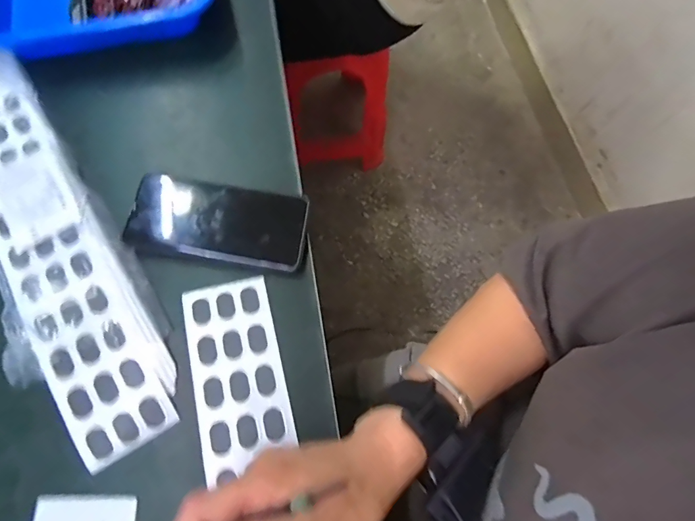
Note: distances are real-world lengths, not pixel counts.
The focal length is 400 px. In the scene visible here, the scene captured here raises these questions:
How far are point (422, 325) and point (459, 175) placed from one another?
471 mm

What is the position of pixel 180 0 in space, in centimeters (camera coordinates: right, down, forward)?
(-18.7, -28.9, 42.8)

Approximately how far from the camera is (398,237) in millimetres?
1160

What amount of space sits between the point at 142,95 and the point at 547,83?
123.3cm

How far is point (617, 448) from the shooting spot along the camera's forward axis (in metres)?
0.221

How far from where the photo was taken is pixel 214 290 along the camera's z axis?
1.127 feet

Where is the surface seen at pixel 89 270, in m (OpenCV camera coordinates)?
(-0.218, 0.009, 0.317)

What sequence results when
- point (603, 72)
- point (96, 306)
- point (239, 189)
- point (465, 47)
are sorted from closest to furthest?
point (96, 306), point (239, 189), point (603, 72), point (465, 47)

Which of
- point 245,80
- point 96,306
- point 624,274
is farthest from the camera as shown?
point 245,80

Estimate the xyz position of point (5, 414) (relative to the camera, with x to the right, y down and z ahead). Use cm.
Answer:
(-27.3, 12.3, 29.2)

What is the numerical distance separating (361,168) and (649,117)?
69.3 centimetres

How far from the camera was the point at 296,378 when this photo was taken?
12.82 inches

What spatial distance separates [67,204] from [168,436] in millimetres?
216

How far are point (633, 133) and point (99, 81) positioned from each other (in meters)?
1.179

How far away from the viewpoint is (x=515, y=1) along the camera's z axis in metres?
1.322

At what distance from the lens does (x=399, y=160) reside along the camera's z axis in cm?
124.4

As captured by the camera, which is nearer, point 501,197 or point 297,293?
point 297,293

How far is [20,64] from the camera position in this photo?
1.274 feet

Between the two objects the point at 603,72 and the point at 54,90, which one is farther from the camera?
the point at 603,72

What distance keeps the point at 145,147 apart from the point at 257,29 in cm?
19.1

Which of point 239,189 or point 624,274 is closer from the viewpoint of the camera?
point 624,274

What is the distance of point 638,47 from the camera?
1034 mm

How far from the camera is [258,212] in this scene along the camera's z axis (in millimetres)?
370
